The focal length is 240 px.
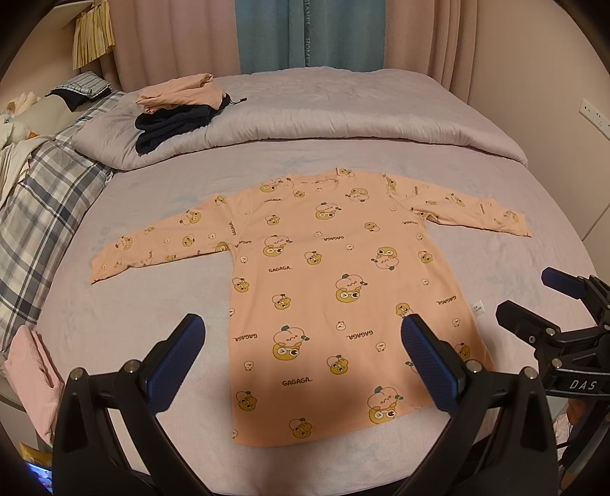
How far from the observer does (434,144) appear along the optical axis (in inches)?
20.48

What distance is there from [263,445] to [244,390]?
0.06 metres

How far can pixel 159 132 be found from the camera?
0.42 metres

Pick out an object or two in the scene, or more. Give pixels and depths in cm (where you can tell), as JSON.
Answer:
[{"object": "pink cloth", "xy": [31, 381]}, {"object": "small orange long-sleeved shirt", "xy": [327, 274], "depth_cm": 27.7}, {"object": "rolled duvet", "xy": [342, 115], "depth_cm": 48.1}, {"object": "plaid blanket", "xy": [34, 213]}]

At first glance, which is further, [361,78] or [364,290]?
[361,78]

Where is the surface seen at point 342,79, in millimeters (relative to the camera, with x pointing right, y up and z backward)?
(143, 597, -663)

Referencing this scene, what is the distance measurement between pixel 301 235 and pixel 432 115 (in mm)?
564

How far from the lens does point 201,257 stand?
0.32m

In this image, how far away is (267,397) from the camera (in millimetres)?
185

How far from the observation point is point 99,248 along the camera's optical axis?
0.31m

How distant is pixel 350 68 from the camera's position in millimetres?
811

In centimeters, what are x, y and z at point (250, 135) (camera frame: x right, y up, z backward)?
(-11.5, 25.7, -47.6)

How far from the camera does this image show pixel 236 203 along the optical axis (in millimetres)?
369

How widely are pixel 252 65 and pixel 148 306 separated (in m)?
0.90

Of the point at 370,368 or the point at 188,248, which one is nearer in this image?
the point at 370,368

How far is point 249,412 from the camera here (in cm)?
17.5

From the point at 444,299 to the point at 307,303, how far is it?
0.535ft

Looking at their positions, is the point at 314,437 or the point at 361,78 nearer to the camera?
the point at 314,437
